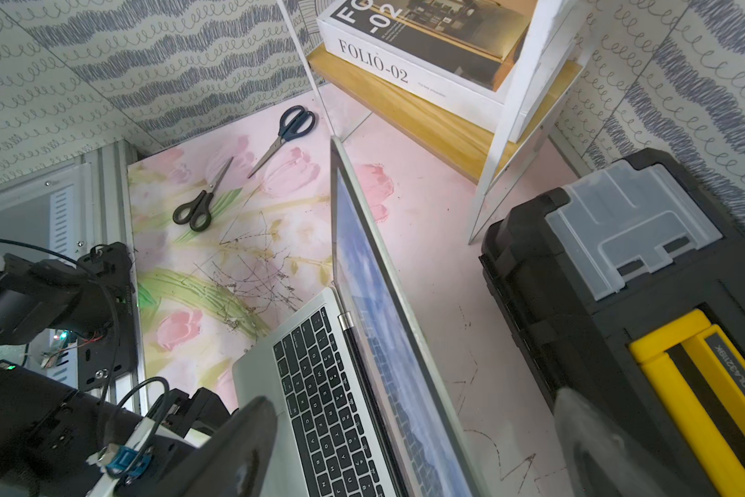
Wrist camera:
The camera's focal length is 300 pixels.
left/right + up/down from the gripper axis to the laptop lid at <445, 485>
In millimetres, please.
The gripper should go 13 millimetres to the right and 58 millimetres down.

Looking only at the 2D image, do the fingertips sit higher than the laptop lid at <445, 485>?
Yes.

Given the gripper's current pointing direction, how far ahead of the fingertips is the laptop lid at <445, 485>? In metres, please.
Close to 0.010 metres.

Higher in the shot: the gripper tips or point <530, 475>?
In the shot, the gripper tips appear higher than point <530, 475>.

